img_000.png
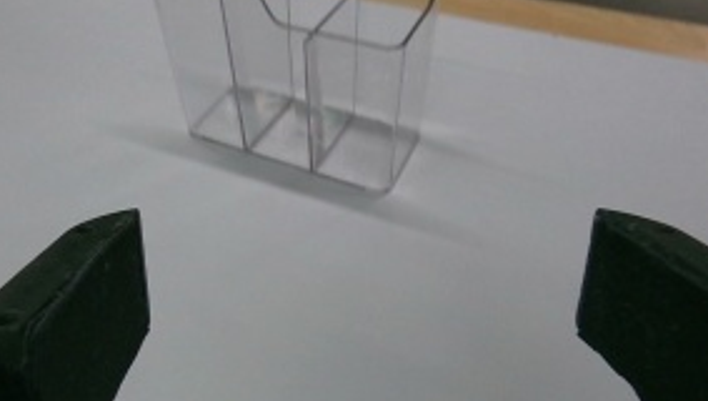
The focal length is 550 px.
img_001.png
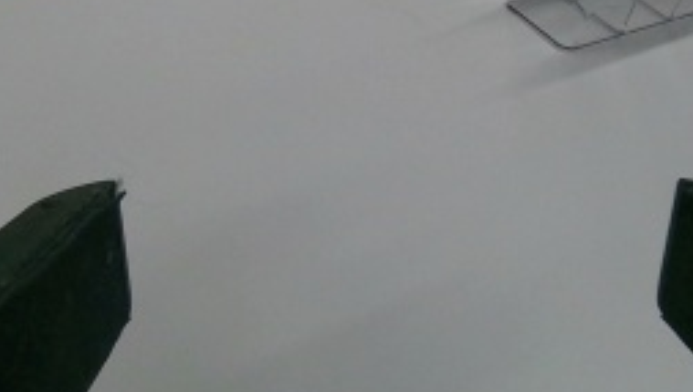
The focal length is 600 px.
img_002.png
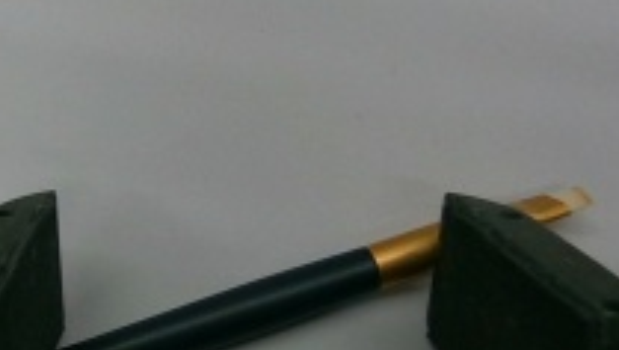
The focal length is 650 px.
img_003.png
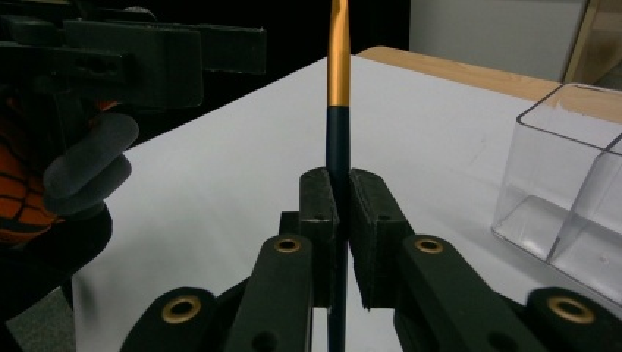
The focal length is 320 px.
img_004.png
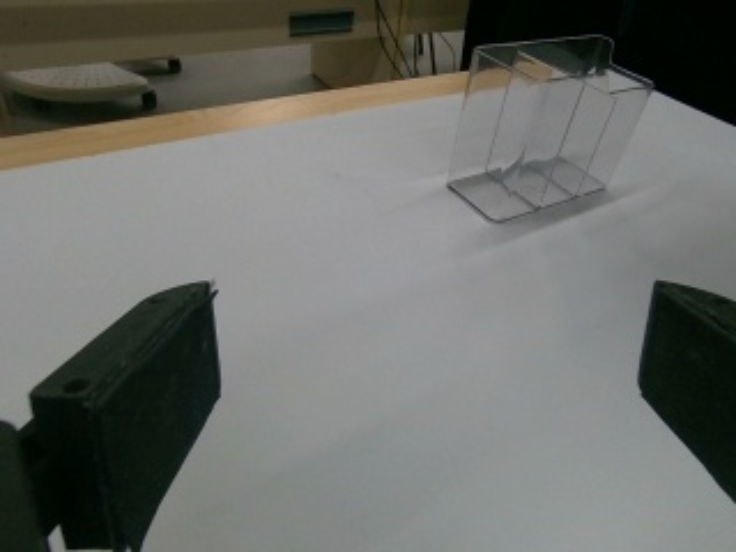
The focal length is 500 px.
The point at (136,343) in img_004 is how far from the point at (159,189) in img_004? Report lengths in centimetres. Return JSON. {"result_cm": 30.3}
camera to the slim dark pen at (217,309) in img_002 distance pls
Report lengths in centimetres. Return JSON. {"result_cm": 9.9}
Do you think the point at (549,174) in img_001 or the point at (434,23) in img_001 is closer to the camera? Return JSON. {"result": "point at (549,174) in img_001"}
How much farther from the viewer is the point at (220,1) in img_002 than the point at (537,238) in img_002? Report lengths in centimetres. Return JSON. {"result_cm": 5.4}
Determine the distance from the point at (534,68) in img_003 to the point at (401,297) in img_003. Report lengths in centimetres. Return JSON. {"result_cm": 154.4}
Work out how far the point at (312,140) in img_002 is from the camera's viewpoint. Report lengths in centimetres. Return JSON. {"result_cm": 12.0}
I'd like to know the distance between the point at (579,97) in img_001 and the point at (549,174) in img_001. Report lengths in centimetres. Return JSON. {"result_cm": 6.4}
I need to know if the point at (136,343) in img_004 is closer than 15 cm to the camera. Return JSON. {"result": true}
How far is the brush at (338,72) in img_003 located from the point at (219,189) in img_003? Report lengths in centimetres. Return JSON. {"result_cm": 29.4}
